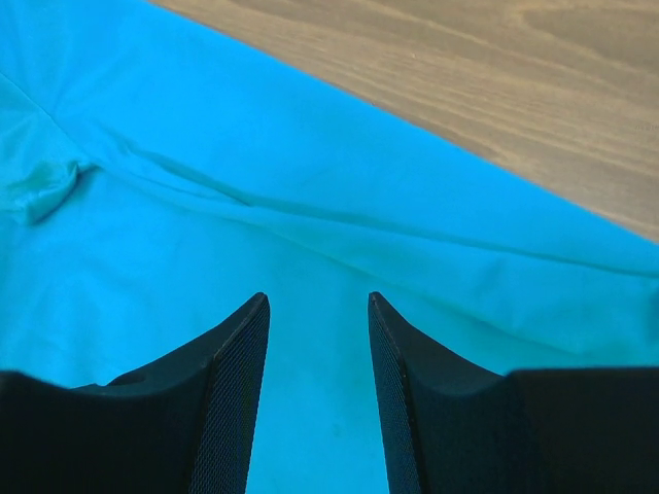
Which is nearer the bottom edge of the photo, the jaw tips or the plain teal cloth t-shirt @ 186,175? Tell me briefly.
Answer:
The jaw tips are nearer the bottom of the photo than the plain teal cloth t-shirt @ 186,175.
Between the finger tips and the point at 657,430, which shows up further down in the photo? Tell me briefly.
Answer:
The point at 657,430 is further down in the photo.
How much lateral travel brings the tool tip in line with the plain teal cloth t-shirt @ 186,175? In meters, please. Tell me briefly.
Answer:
About 0.085 m left, I think.
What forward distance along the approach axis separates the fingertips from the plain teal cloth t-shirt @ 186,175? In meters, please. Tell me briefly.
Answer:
0.120 m ahead.
